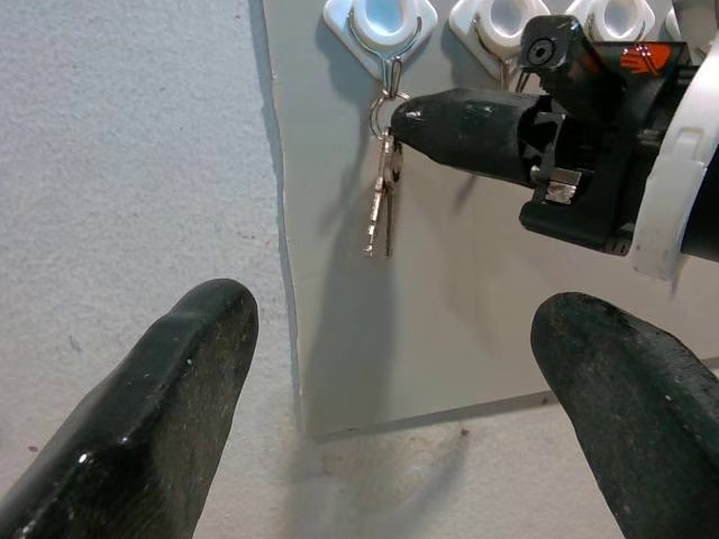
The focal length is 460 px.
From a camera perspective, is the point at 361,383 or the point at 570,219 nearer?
the point at 570,219

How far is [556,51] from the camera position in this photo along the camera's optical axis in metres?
0.113

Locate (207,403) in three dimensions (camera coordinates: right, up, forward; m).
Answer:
(-0.026, -0.022, 0.073)

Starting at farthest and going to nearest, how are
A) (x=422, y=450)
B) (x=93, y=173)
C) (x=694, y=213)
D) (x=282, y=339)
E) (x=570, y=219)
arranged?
(x=422, y=450)
(x=282, y=339)
(x=93, y=173)
(x=570, y=219)
(x=694, y=213)

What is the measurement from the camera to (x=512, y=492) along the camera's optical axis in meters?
0.289

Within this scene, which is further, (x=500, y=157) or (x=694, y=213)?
(x=500, y=157)

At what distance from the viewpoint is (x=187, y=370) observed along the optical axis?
0.065 metres

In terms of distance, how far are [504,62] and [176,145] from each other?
0.533 ft

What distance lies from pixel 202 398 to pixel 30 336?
18.7 cm

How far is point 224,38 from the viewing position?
20.2 centimetres

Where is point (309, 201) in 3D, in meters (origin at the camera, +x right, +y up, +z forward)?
(-0.028, 0.033, 0.222)

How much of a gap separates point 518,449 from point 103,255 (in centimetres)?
25.8

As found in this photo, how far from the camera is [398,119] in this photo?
0.627ft

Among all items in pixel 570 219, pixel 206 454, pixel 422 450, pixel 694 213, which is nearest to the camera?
pixel 206 454

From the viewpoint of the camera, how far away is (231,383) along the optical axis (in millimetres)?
86

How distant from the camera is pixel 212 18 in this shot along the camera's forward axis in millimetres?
200

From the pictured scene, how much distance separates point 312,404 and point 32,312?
140 millimetres

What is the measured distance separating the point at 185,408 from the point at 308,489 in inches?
8.47

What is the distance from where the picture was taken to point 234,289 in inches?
3.76

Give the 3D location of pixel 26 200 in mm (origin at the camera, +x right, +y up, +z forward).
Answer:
(-148, 30, 196)

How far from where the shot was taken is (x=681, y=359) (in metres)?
0.068

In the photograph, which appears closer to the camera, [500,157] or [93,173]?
[500,157]

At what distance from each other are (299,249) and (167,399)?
0.167m
